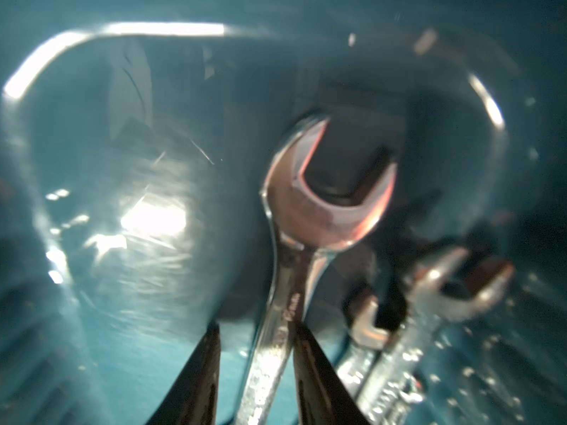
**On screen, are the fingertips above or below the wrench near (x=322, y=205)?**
In the image, the fingertips are below the wrench near (x=322, y=205).

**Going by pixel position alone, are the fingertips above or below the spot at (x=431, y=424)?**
In the frame, the fingertips are above the spot at (x=431, y=424).

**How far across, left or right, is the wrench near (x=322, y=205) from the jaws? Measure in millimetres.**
18 millimetres to the right, approximately.

